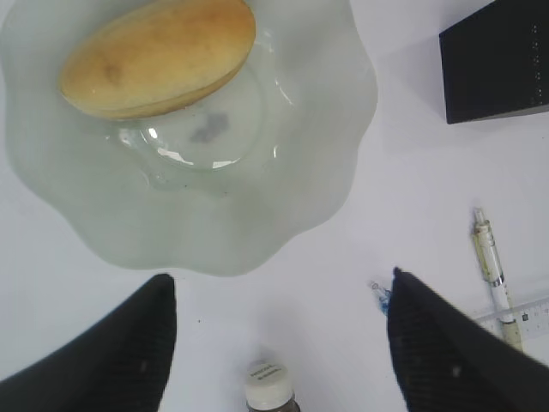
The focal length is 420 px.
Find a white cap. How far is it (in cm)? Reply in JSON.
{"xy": [269, 390], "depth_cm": 27.7}
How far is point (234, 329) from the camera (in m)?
0.314
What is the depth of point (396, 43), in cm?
32.5
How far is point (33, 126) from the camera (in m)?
0.242
